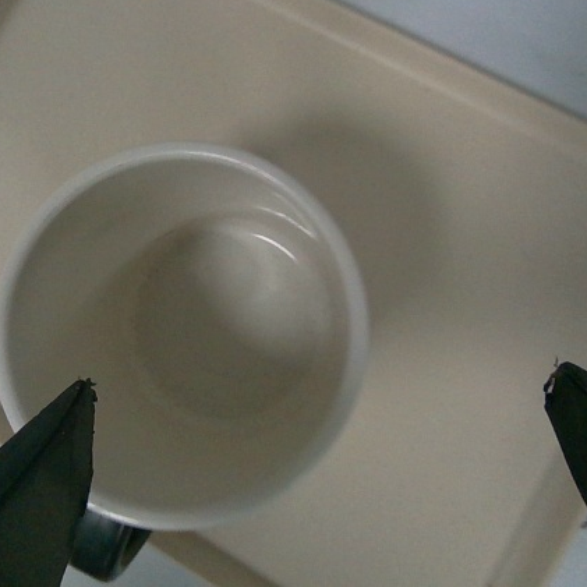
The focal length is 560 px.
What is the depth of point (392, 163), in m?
0.215
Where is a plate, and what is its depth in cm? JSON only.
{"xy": [476, 267], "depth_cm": 20.8}
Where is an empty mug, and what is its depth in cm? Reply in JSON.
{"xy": [184, 331], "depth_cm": 21.9}
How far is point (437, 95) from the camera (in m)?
0.215
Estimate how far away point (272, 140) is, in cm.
22.3
